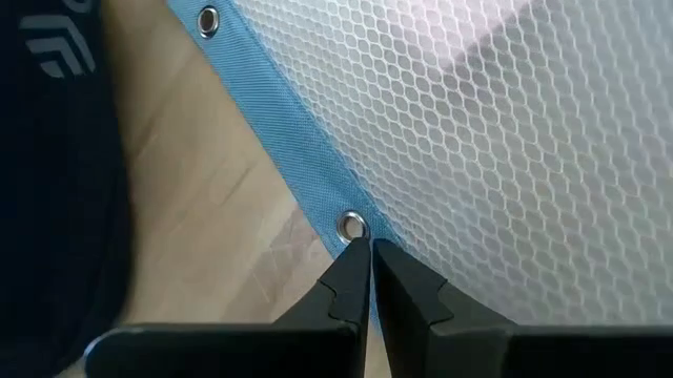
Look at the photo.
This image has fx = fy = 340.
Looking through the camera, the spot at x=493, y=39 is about 3.9 inches away.
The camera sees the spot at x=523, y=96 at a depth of 3.8 inches.
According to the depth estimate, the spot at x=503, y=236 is 3.8 inches from the camera.
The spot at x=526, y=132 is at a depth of 3.8 inches.
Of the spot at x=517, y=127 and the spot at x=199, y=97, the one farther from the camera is the spot at x=199, y=97.
